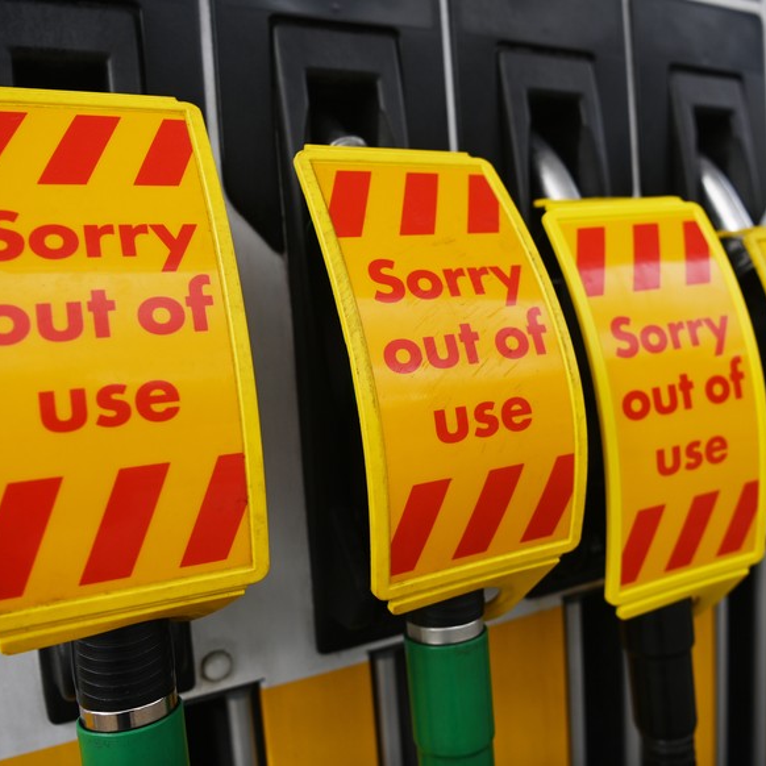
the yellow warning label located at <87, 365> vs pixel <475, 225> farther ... pixel <475, 225>
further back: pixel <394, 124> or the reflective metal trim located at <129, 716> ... pixel <394, 124>
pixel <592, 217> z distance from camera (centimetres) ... 47.3
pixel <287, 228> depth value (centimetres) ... 49.3
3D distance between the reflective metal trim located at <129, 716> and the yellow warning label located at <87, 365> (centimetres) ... 16.1
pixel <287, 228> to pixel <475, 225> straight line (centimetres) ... 12.4
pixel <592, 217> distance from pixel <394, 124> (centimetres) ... 13.7
